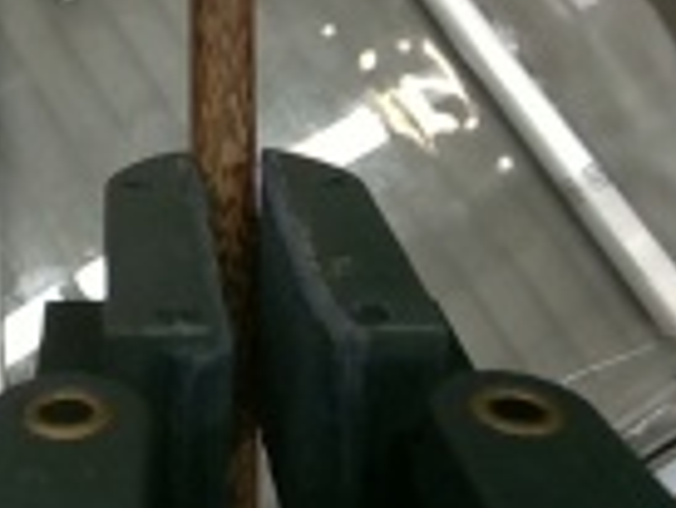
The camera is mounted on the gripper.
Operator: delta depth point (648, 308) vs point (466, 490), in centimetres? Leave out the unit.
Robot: 15.4
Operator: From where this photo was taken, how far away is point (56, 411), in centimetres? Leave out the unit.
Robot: 6.6
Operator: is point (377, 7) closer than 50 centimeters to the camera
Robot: yes
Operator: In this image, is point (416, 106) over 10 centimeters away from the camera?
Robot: yes
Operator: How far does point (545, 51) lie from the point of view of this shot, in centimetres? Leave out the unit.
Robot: 22.8
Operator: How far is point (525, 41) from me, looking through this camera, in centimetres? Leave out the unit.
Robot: 22.8
